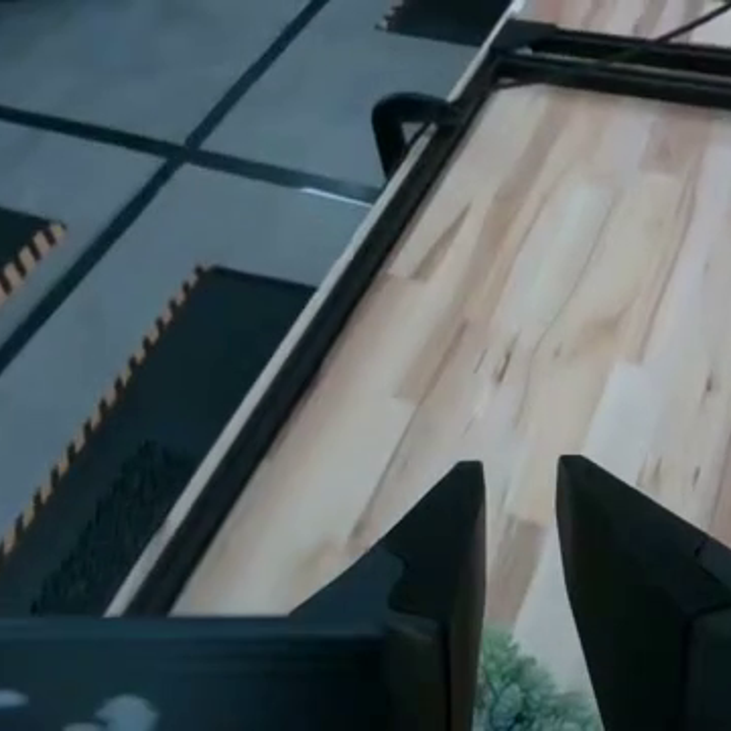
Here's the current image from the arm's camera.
How far left or right of the fingertips is the small succulent? [cm] Round it. Format: JSON Use signs: + is right.
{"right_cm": 2}
How far does the hand have to reach forward to get level with the small succulent? [cm] Round it. Format: JSON
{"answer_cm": 13}
Which way, up or down in its own camera frame, should the end effector shift to point directly at the small succulent? Format: JSON
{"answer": "down"}
